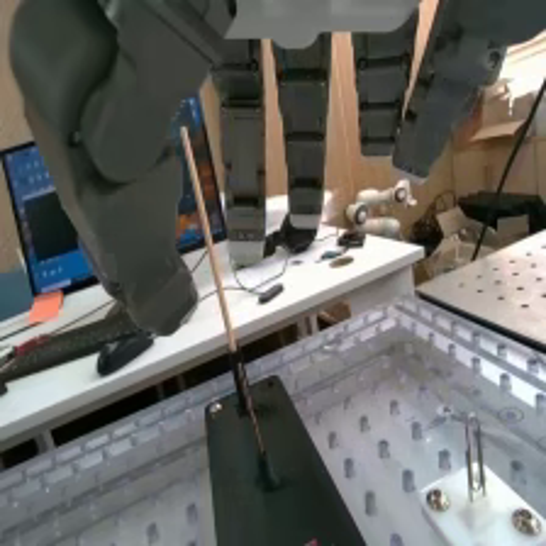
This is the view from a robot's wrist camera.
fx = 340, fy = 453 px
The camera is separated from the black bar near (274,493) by 19.3 cm.
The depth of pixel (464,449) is 19.4 cm.
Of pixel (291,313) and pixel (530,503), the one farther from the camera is pixel (291,313).
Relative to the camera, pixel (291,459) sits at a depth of 21.2 cm.
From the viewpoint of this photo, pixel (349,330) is 35.5 cm away.
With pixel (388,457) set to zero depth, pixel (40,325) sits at 87.1 cm.
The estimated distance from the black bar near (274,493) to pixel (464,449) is 11.3 cm.
